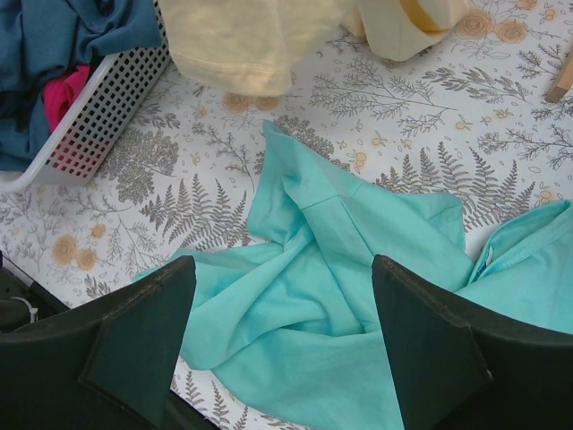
Question: In terms of depth, which comes first from the camera: pixel 415,277 or pixel 286,168?
Answer: Pixel 415,277, by the look of it.

Question: How far is pixel 84,18 from me, looking through this camera?
Answer: 14.2 inches from the camera.

Question: Of pixel 353,81 and pixel 198,262, which one is farther from the camera?
Answer: I'd go with pixel 353,81.

Question: Range to pixel 92,65?
Answer: 14.9 inches or so.

